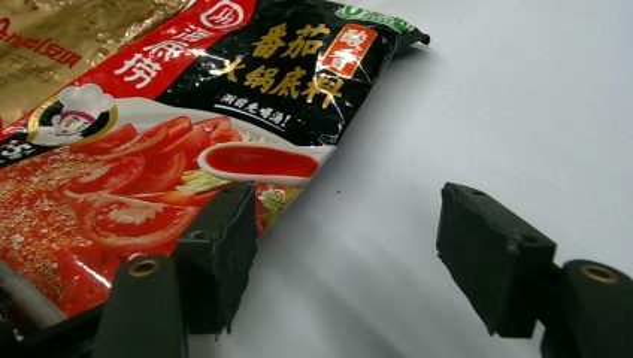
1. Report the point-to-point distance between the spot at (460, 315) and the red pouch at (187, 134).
roughly 5.2 in
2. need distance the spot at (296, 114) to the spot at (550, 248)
roughly 4.3 in
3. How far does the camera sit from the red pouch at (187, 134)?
roughly 5.8 in
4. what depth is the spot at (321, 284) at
roughly 4.9 in
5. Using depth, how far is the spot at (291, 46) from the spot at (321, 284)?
roughly 4.7 in
